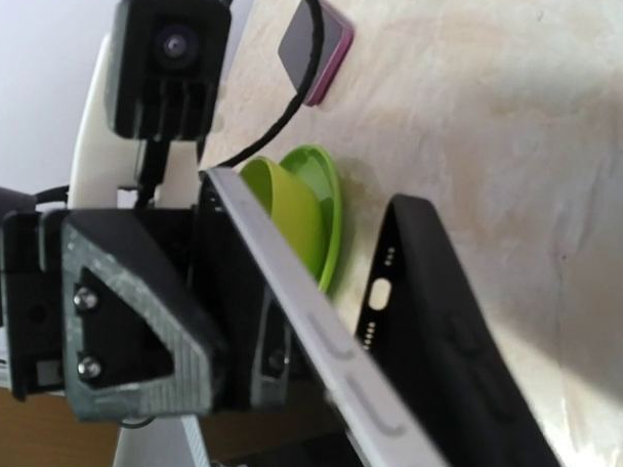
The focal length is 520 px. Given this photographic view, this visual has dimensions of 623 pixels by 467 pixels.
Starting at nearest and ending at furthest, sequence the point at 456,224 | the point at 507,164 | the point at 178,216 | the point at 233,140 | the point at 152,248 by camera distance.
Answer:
the point at 152,248, the point at 178,216, the point at 507,164, the point at 456,224, the point at 233,140

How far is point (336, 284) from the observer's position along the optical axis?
32.9 centimetres

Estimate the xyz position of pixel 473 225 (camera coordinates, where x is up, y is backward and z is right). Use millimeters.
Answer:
(4, -234, 74)

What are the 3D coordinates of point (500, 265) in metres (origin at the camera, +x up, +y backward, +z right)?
(-0.014, -0.214, 0.080)

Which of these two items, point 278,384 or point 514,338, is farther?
point 514,338

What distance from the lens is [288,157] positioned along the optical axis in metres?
0.397

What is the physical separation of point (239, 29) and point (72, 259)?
653 millimetres

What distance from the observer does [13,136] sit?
67.5 centimetres

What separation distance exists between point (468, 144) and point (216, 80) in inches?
5.33

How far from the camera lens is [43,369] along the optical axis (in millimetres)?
162

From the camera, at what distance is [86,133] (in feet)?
0.578

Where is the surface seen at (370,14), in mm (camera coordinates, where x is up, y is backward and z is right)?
(162, -370, 44)

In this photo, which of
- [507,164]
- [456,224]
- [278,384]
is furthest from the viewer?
[456,224]

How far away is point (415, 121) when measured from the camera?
0.961 ft

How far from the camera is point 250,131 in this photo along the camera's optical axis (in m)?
0.563

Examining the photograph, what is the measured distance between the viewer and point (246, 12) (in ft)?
2.345

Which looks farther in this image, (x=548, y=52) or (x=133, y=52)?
(x=548, y=52)

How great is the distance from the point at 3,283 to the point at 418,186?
0.204 metres

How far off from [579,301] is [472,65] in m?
0.138

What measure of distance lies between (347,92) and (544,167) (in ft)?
0.657

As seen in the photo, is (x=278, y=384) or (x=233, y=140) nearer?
(x=278, y=384)

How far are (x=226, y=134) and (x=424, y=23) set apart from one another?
0.386m

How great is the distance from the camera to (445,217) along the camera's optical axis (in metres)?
0.252
